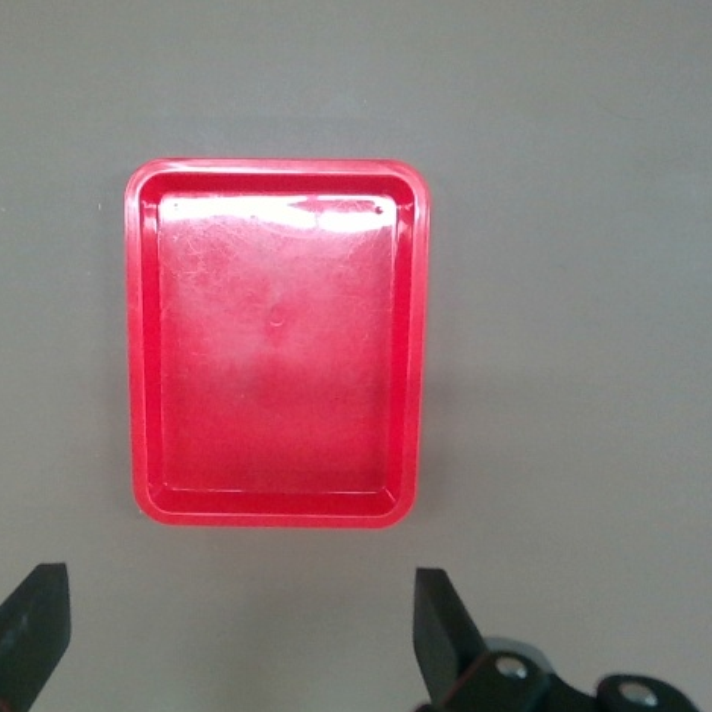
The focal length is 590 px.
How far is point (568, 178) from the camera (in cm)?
52.7
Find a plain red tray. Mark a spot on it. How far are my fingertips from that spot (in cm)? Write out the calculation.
Where the fingertips would meet: at (247, 580), depth ~ 16.4 cm
Plain red tray: at (277, 272), depth ~ 54.5 cm
Ahead = object depth - fingertip depth = 54.5 - 16.4 = 38.1 cm
Right of the fingertips ~ 0.2 cm
Down from the fingertips ~ -14.7 cm
Total distance = sqrt(ahead**2 + right**2 + down**2) = sqrt(38.1**2 + 0.2**2 + (-14.7)**2) = 40.8 cm
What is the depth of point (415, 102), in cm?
52.0
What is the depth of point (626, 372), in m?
0.553
